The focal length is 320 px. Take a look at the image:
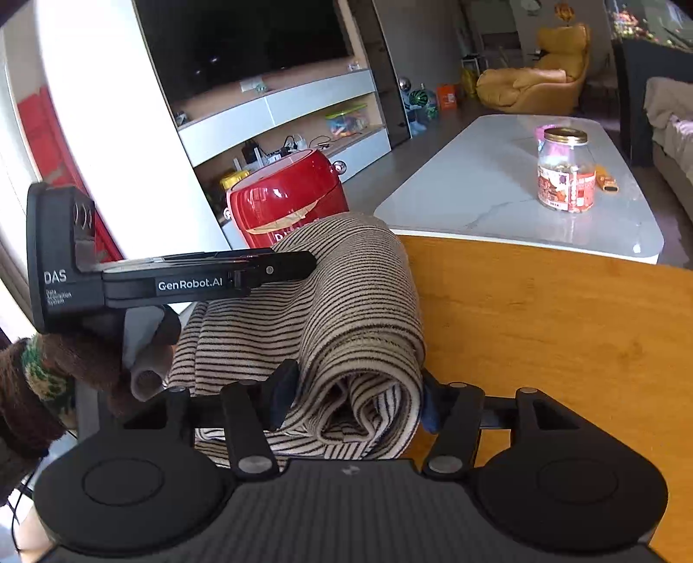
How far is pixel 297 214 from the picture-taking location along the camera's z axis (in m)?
0.61

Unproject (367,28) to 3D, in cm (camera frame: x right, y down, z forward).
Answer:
(15.0, -224.9, 205.5)

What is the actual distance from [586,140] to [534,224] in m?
0.19

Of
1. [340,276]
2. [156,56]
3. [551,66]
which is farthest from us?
[551,66]

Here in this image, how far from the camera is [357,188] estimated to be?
203.9cm

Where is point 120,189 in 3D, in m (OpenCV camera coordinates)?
(-1.005, -0.460, 1.102)

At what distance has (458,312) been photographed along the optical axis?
222 millimetres

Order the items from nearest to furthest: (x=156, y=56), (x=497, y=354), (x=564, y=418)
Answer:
(x=564, y=418) → (x=497, y=354) → (x=156, y=56)

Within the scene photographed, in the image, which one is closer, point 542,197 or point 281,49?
point 542,197

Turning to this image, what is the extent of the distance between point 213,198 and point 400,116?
194.4cm

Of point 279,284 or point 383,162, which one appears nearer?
point 279,284

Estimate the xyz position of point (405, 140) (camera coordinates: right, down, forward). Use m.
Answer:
(0.508, -1.423, 2.731)

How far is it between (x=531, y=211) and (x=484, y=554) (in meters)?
0.61

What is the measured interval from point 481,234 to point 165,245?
1366 mm

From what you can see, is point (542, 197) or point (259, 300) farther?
point (542, 197)

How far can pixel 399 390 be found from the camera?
11.1cm

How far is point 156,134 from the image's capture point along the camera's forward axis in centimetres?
112.2

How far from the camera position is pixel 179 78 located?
1.20 meters

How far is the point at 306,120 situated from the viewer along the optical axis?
2.15 metres

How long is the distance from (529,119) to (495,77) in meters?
1.03

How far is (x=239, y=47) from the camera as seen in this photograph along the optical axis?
54.75 inches

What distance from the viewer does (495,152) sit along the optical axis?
0.82 meters

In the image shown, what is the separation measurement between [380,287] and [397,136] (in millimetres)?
2901
